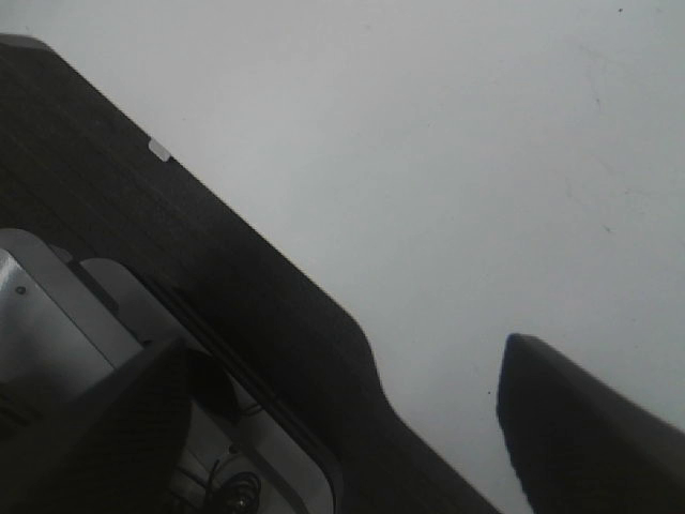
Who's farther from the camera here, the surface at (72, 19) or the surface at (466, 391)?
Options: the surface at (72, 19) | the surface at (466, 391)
the surface at (72, 19)
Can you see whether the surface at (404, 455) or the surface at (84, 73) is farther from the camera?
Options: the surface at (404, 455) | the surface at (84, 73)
the surface at (404, 455)
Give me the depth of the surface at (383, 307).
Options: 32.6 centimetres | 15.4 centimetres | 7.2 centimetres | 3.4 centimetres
32.6 centimetres
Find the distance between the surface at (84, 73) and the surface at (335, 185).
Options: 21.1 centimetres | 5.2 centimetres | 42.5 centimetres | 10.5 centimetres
21.1 centimetres
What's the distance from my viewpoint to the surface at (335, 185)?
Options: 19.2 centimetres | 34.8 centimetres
34.8 centimetres
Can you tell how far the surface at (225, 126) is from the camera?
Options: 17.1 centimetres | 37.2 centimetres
37.2 centimetres
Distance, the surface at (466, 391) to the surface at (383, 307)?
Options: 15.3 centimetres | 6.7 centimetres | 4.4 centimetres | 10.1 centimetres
6.7 centimetres
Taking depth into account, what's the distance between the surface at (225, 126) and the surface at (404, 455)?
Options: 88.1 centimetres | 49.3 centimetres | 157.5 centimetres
88.1 centimetres
